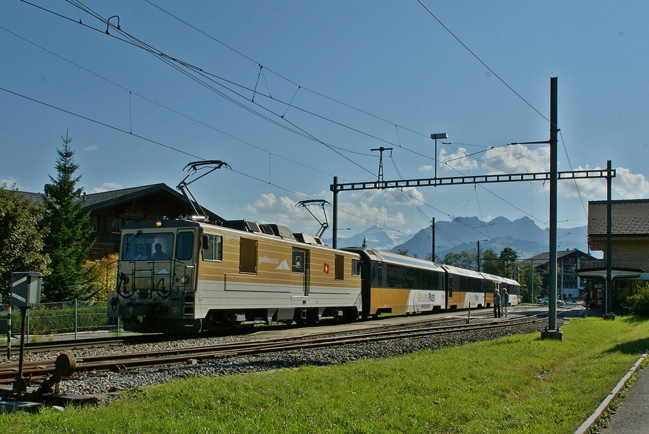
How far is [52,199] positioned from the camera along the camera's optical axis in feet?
107

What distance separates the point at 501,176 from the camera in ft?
92.6

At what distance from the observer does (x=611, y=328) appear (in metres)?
23.3

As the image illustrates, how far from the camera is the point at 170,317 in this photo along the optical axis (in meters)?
16.5

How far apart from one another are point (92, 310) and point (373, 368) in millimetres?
14571

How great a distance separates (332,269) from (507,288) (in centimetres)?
4021

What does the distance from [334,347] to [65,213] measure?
69.5 feet

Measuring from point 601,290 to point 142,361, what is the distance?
38.6 m

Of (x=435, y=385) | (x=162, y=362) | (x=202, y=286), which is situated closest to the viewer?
(x=435, y=385)

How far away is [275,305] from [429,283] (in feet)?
58.0

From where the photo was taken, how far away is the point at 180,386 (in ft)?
29.5

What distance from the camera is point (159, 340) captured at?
16964 millimetres

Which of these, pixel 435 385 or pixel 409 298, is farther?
pixel 409 298

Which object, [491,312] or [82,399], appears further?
[491,312]

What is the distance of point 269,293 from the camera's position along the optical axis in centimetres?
2029

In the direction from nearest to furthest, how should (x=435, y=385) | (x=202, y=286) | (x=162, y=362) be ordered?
(x=435, y=385)
(x=162, y=362)
(x=202, y=286)

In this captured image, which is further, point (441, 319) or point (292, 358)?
point (441, 319)

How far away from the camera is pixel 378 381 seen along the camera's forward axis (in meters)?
9.80

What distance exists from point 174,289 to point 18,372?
759 centimetres

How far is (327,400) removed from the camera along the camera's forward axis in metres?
8.24

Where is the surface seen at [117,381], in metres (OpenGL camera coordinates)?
(-3.32, -2.64, -9.73)

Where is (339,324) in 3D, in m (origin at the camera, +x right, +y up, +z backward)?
(0.64, -4.69, -26.56)

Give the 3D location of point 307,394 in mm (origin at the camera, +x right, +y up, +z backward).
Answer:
(-240, -2531, -8678)
